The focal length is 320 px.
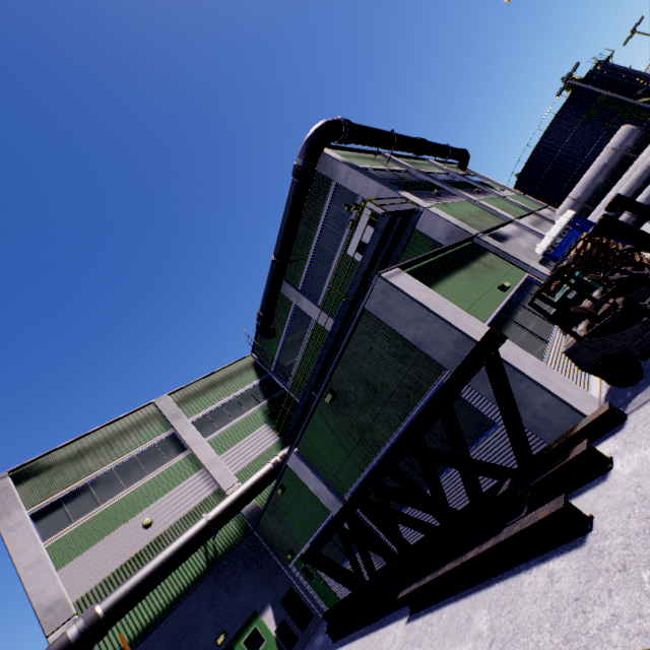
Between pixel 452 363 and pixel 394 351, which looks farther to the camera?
pixel 394 351

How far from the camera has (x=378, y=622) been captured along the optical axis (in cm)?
859

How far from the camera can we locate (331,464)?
451 inches

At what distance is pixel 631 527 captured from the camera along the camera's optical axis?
3.70 metres

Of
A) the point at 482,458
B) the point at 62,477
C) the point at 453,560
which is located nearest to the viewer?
the point at 453,560

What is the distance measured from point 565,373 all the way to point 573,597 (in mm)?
4925

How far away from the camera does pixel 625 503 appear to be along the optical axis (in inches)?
159

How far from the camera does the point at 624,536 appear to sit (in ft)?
12.1

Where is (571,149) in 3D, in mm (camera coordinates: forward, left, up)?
(42281, -32041, 22792)

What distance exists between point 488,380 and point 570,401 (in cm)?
141

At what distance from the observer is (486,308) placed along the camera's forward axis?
28.7ft

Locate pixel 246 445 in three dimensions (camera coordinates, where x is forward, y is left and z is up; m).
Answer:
(20.66, 5.00, -7.65)

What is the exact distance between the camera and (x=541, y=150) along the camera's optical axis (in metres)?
44.3

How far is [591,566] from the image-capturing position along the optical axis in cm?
380

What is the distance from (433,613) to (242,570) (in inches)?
510

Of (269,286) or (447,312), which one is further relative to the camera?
(269,286)

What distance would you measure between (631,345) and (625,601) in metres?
4.24

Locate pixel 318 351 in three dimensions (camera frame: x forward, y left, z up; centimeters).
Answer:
(2175, 44, -180)

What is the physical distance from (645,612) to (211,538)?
1794 centimetres

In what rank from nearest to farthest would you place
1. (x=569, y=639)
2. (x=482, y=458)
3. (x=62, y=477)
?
(x=569, y=639)
(x=482, y=458)
(x=62, y=477)

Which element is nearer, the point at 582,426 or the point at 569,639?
the point at 569,639

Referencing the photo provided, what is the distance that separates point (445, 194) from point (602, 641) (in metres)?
20.3

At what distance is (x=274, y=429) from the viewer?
21.8 meters
